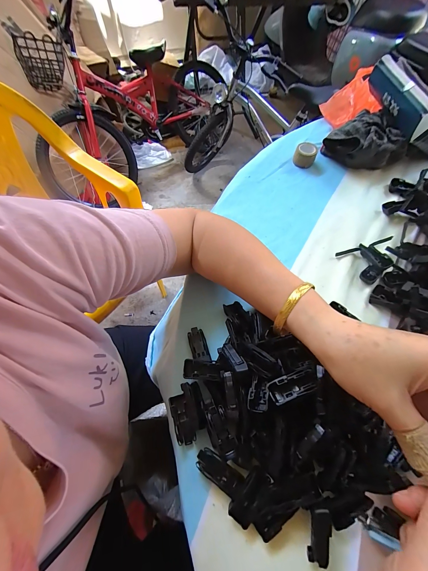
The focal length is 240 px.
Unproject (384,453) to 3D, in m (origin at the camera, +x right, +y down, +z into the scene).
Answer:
(0.175, 0.174, 0.252)

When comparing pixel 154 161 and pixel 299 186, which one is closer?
pixel 299 186

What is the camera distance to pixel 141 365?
532 mm

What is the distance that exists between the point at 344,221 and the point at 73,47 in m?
1.802

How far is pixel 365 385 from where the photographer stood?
0.523 ft

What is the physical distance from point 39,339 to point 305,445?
0.780 ft

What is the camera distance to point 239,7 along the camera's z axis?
1340mm

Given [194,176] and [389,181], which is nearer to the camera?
[389,181]

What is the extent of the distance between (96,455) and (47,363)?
0.435 ft

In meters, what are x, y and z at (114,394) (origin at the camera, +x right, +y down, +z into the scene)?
(-0.111, 0.121, 0.263)

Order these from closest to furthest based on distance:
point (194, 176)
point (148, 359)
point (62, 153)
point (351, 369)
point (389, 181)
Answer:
point (351, 369)
point (148, 359)
point (389, 181)
point (62, 153)
point (194, 176)

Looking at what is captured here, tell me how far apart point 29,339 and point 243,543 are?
25.8cm

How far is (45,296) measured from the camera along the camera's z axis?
17.4 centimetres

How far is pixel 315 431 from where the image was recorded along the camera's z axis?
213 mm

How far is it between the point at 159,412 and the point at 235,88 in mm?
1497

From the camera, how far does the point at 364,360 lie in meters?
0.160

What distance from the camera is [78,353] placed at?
20.3cm

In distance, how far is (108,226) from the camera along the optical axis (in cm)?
21.4

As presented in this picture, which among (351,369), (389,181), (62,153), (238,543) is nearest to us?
(351,369)

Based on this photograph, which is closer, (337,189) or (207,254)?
(207,254)

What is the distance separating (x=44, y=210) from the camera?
17.8 centimetres

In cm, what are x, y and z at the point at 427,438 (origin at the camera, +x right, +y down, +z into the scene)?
(13.2, 9.5, 15.2)

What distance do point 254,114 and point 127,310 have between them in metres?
1.253
